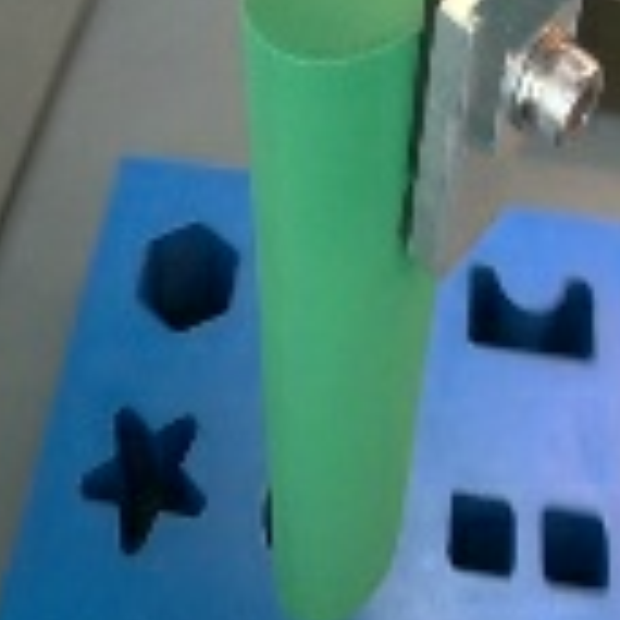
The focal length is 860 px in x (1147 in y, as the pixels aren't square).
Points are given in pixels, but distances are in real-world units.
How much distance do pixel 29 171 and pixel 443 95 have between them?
371mm

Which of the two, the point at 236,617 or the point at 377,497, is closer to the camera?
the point at 377,497

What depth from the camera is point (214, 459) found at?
1.043 feet

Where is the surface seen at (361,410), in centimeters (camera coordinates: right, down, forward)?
(1.1, 1.5, 17.3)

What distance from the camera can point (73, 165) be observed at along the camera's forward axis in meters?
0.452

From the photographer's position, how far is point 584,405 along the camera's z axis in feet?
1.073

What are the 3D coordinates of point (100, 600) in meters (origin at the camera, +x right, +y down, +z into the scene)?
(-0.072, 0.075, 0.293)

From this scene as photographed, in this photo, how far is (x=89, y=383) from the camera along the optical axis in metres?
0.332

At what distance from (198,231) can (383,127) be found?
251 millimetres

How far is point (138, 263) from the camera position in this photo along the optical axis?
1.177 ft

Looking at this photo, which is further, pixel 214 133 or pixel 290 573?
pixel 214 133

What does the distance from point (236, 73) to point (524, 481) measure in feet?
0.840

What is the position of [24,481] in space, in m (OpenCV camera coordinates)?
(-0.124, 0.056, 0.370)

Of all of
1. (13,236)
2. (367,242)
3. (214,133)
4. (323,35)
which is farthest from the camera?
(214,133)

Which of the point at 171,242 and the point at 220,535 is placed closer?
the point at 220,535

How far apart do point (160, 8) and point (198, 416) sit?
250 millimetres

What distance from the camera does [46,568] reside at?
11.75 inches

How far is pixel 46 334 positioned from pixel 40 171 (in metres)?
0.080

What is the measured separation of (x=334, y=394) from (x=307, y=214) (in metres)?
0.039

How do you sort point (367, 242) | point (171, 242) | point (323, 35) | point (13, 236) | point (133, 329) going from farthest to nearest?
point (13, 236) → point (171, 242) → point (133, 329) → point (367, 242) → point (323, 35)

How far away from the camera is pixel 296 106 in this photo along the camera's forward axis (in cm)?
12.4

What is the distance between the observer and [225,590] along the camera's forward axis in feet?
0.968

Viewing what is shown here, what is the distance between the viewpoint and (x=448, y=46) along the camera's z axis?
0.116 meters
